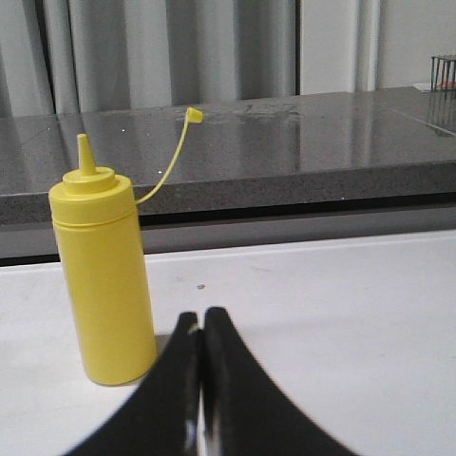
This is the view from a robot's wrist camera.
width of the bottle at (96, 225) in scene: 6 centimeters
